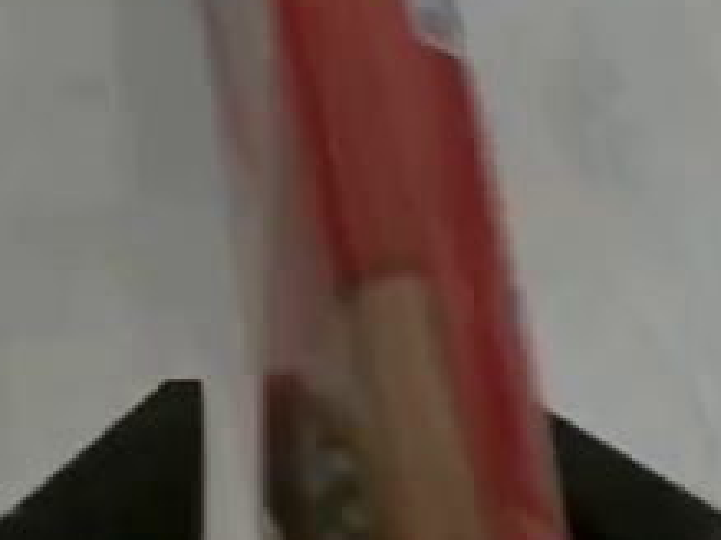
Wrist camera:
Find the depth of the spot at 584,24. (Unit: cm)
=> 24.2 centimeters
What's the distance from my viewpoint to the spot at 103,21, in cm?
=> 24.2 centimeters
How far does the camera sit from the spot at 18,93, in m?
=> 0.228 meters
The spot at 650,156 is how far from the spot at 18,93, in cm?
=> 13.3 centimeters
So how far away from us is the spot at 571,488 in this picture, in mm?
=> 81 millimeters
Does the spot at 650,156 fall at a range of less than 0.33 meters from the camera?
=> yes
